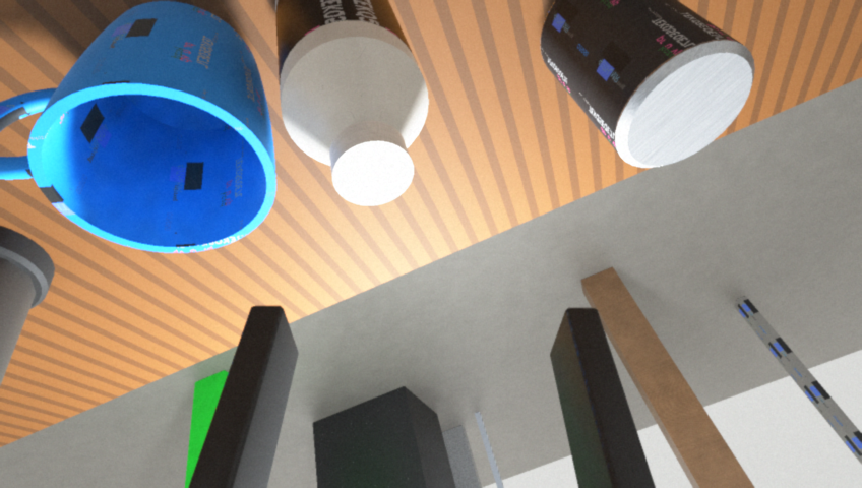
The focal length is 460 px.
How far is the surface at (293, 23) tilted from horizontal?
90 degrees
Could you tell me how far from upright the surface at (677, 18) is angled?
0 degrees
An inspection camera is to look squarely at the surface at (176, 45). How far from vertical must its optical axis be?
87 degrees
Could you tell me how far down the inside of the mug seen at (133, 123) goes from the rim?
9.4 cm
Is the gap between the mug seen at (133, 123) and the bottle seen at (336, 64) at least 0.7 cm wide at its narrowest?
yes
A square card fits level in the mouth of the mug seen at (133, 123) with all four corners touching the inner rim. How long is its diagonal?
8.6 cm
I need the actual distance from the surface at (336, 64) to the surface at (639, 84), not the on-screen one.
14.5 cm
